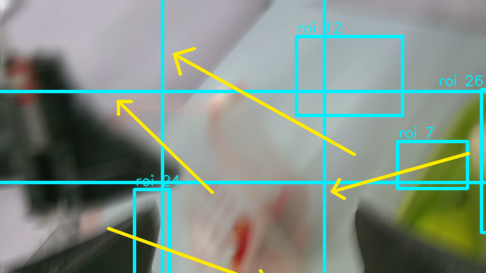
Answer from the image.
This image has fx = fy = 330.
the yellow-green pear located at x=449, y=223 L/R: Right.
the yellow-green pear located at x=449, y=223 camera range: 37 cm.
